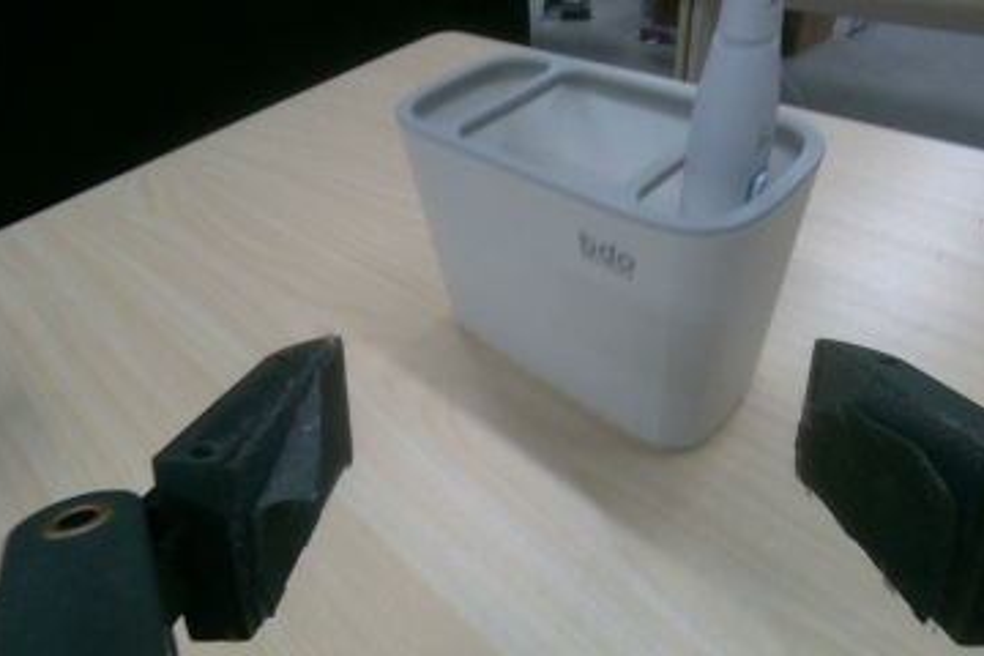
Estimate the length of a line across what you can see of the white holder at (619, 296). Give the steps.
Real span: about 12.4 cm
Edge pixels: (535, 370), (628, 73)
Apparent span = sqrt((628 - 535)^2 + (370 - 73)^2) = 311 px
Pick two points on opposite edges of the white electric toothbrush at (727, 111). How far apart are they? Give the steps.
Real span: about 2.1 cm
Edge pixels: (696, 107), (774, 119)
Apparent span = sqrt((774 - 696)^2 + (119 - 107)^2) = 79 px
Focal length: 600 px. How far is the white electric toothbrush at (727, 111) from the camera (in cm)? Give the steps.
Depth = focal length * real span / apparent span = 600 * 2.1 / 79 = 15.9 cm
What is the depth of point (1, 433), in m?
0.283
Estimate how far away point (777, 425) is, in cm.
24.0
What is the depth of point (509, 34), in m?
1.165
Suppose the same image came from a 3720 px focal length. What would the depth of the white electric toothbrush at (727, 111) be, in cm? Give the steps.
Depth = focal length * real span / apparent span = 3720 * 2.1 / 79 = 98.9 cm
